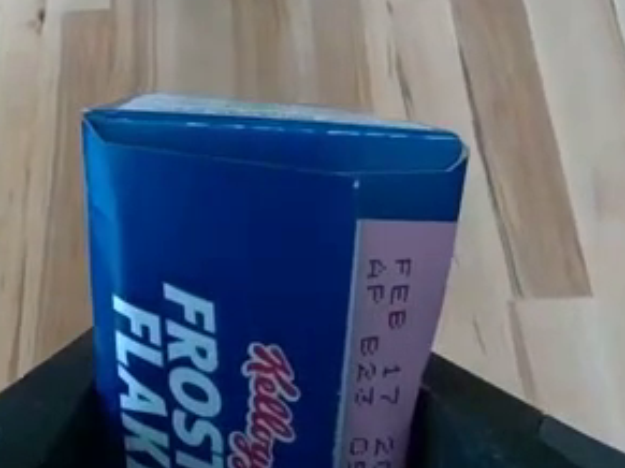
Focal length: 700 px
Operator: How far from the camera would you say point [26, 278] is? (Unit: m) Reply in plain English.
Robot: Looks like 0.384 meters.
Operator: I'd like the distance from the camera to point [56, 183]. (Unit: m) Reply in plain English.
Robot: 0.406 meters.
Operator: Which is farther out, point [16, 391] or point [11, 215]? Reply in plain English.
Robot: Point [11, 215] is further.
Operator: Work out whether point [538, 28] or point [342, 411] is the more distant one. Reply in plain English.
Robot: Farther: point [538, 28]
